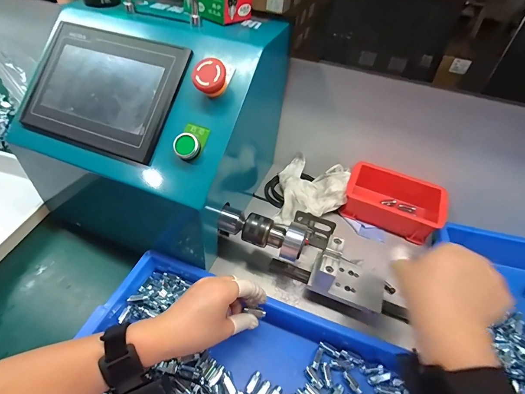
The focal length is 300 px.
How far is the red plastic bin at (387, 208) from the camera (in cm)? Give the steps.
Endpoints: (346, 187), (446, 220)
True size ≈ 17.7 cm
Apparent size = √((446 - 346)² + (220 - 187)²) = 105 px
Distance from the camera = focal length × true size / apparent size = 300 × 17.7 / 105 = 50.6 cm
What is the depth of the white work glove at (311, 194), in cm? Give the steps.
Endpoints: (277, 175), (350, 175)
True size ≈ 12.8 cm
Apparent size = 350 - 277 = 73 px
Distance from the camera = focal length × true size / apparent size = 300 × 12.8 / 73 = 52.6 cm
